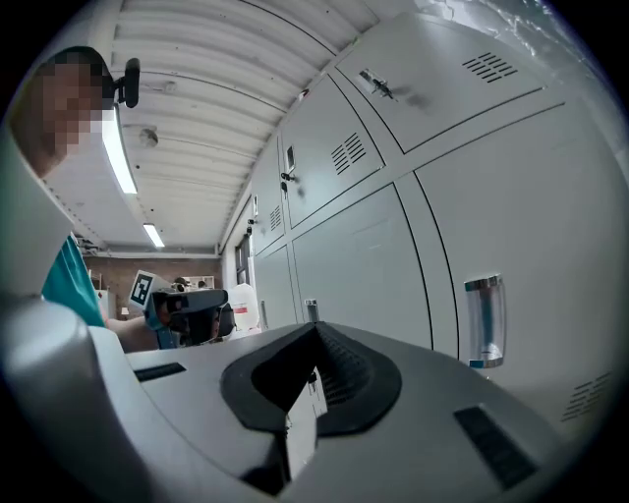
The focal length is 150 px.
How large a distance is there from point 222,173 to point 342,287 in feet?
7.882

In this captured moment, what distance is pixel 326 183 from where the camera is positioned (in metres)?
0.285

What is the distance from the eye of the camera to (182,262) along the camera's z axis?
140.96 inches

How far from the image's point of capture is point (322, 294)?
28.7cm

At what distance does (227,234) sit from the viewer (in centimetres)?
341.3

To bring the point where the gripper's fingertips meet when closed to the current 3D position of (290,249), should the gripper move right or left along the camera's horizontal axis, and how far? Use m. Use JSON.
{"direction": "left", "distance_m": 0.062}

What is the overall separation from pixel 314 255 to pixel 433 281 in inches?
8.54

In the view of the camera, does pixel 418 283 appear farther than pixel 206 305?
No

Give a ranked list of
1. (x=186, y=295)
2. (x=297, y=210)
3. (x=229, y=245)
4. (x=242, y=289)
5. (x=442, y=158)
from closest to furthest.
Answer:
(x=442, y=158) → (x=186, y=295) → (x=297, y=210) → (x=242, y=289) → (x=229, y=245)

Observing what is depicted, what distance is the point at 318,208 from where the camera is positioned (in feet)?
0.992

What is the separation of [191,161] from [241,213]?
4.193 feet

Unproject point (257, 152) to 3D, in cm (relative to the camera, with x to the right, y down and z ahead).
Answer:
(-75.8, -127.1, 163.3)

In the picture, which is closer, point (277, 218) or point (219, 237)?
point (277, 218)

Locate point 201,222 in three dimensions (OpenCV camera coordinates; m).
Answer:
(-2.637, -0.654, 2.873)

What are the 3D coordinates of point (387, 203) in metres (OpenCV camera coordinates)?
(0.101, -0.067, 0.193)

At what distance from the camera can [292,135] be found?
1.320 feet

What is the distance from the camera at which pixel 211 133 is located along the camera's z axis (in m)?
1.163

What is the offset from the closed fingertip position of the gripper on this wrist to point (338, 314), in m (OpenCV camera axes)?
(0.047, 0.064, 0.149)

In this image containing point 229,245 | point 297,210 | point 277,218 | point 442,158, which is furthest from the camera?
point 229,245

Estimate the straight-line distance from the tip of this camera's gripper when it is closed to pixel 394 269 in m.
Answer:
0.139

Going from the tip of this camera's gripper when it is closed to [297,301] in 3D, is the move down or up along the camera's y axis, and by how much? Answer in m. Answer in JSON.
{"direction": "down", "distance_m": 0.071}

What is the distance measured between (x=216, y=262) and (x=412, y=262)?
533.1cm

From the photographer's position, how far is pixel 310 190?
326mm

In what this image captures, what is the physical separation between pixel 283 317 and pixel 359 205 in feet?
1.190

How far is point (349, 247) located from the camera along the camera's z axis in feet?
0.798

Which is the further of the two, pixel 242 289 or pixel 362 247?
pixel 242 289

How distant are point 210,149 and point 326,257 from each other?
210.3cm
